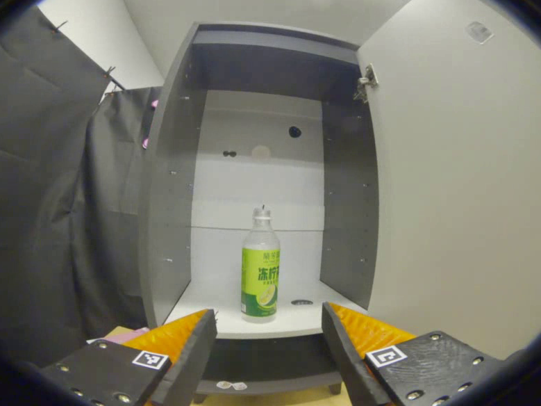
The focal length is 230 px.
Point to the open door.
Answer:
(479, 204)

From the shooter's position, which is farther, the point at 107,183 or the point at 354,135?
the point at 107,183

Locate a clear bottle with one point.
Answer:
[260,265]

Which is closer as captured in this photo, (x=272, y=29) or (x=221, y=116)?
(x=272, y=29)

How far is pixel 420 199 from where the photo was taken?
246 mm

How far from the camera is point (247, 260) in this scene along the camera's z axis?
13.59 inches

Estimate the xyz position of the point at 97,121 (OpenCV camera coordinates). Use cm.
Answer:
(-93.9, -48.8, 85.2)

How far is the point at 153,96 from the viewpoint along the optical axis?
99.7 centimetres

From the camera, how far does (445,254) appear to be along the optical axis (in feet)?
0.630

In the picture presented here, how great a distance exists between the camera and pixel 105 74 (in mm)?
851

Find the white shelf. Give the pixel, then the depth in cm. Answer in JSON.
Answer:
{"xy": [269, 320], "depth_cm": 34.3}

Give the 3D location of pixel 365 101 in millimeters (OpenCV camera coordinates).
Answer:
(196, -230, 375)

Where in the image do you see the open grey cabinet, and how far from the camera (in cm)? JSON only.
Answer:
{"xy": [166, 204], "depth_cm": 33.8}

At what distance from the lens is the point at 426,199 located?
234 mm

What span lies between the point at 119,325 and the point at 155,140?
1038 millimetres

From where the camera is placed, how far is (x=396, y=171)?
11.68 inches

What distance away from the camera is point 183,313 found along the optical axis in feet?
1.117

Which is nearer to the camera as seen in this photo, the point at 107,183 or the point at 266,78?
the point at 266,78

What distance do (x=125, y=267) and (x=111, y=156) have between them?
1.969 ft

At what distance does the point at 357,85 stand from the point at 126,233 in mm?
1001

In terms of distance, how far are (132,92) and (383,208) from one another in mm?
1407
